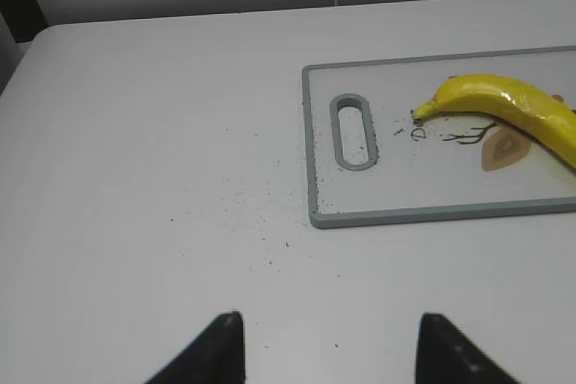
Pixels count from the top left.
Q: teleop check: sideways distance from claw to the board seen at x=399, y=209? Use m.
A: right by 0.063
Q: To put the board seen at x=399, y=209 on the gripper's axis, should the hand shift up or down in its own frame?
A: down
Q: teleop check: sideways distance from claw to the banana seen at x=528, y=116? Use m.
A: right by 0.180
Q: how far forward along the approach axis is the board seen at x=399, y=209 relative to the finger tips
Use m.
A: 0.294
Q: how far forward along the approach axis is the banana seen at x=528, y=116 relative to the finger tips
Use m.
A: 0.343
